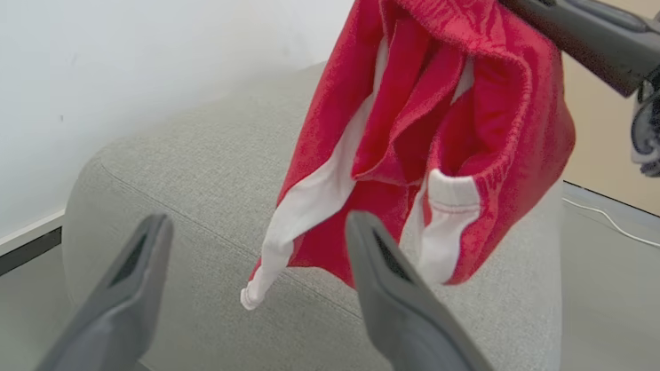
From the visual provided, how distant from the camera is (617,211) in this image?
1617mm

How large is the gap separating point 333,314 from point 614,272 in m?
1.162

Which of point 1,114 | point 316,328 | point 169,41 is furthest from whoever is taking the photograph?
point 169,41

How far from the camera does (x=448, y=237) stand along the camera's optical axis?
0.655ft

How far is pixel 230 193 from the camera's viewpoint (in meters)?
0.457

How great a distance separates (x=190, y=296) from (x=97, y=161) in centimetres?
20.9

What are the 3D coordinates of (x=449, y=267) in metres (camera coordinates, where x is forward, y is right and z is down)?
(0.202, 0.052, 0.036)

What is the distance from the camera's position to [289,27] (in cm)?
124.3

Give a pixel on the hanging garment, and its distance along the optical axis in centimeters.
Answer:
(443, 102), 20.9 centimeters

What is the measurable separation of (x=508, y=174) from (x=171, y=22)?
78.7cm

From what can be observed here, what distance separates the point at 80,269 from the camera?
0.499m

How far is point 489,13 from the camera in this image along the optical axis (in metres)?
0.208

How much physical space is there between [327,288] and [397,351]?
32.5 cm

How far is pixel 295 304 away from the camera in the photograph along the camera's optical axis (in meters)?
0.395

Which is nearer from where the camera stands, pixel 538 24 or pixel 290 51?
pixel 538 24

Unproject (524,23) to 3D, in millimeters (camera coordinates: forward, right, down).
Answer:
(220, 89, -75)

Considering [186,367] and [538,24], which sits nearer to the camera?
[538,24]

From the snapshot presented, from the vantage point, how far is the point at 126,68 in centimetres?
75.6

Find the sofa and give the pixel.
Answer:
[178,207]
